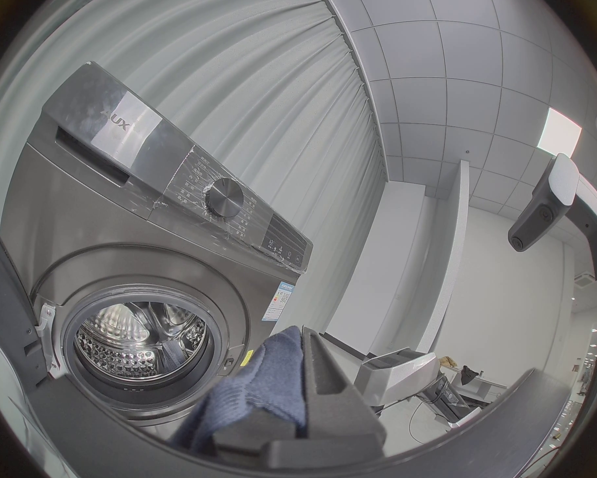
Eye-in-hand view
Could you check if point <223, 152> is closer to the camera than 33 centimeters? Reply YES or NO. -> NO
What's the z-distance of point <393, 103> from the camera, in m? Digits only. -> 1.568
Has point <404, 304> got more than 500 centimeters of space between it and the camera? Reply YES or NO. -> NO
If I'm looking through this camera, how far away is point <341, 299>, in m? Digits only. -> 2.432
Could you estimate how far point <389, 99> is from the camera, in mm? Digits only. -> 1543
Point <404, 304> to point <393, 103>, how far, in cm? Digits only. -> 270.4
